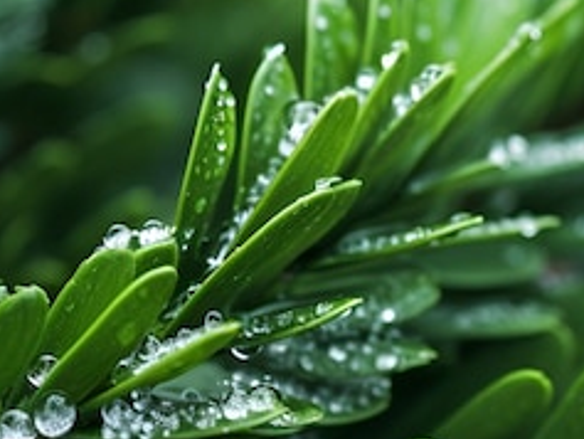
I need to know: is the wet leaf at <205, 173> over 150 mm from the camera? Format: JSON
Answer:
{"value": true}
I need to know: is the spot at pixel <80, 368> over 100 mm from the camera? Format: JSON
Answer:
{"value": true}
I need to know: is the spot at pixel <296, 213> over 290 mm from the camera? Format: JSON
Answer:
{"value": false}
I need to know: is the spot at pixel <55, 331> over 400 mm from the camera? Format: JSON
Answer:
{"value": false}
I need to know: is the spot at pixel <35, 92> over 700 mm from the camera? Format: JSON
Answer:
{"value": false}
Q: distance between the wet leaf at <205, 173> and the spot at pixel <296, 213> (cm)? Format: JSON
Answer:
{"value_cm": 1.1}
